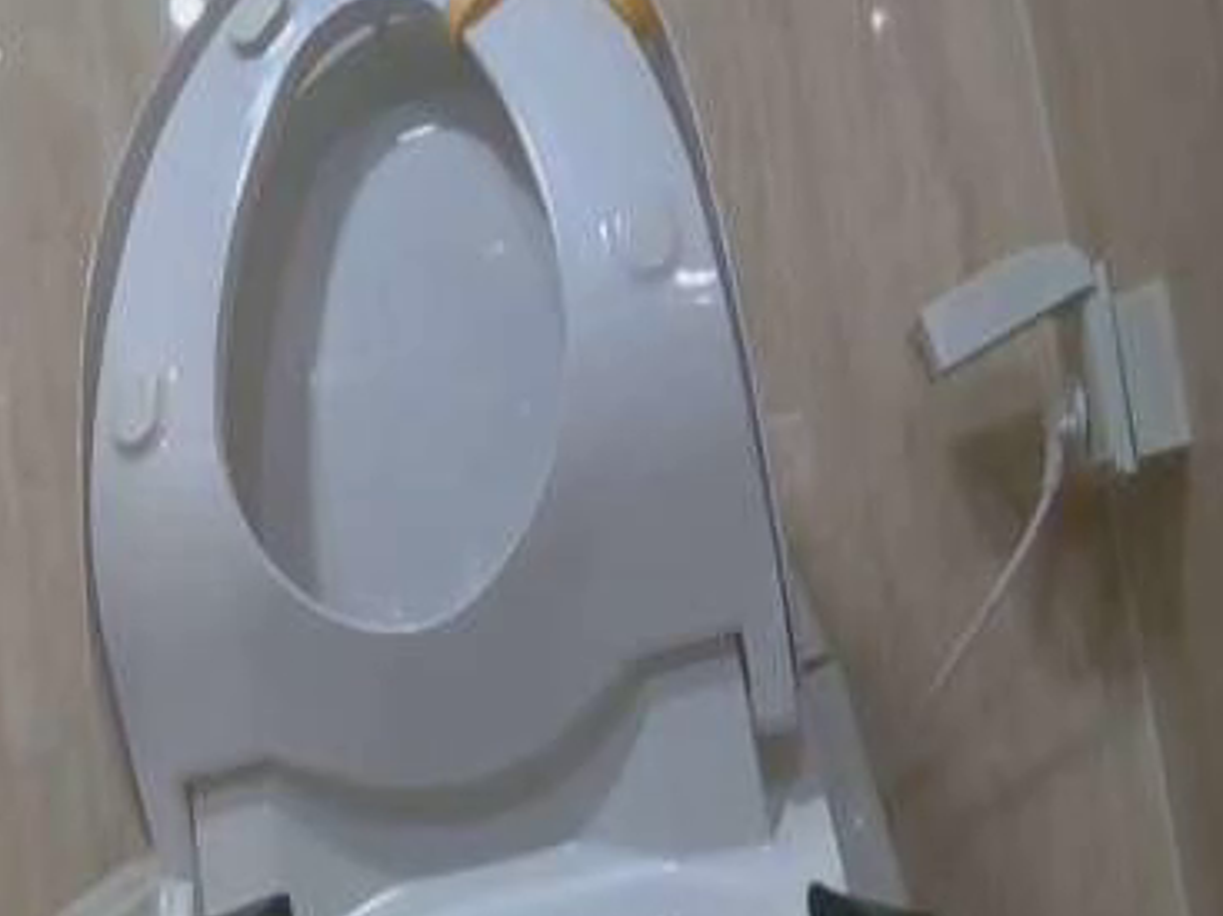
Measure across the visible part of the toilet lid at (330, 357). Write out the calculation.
Physical size ≈ 36.7 cm
Opposite edges: (83, 415), (729, 265)
Size in pixels = √((729 − 83)² + (415 − 265)²) = 663 px
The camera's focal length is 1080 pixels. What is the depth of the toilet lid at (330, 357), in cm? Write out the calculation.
Distance from the camera = focal length × physical size / size in pixels = 1080 × 36.7 / 663 = 59.8 cm
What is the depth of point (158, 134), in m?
0.69
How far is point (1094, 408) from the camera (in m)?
0.73
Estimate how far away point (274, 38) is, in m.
0.67
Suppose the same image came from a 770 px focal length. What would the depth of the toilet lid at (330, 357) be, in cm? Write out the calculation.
Distance from the camera = focal length × physical size / size in pixels = 770 × 36.7 / 663 = 42.6 cm
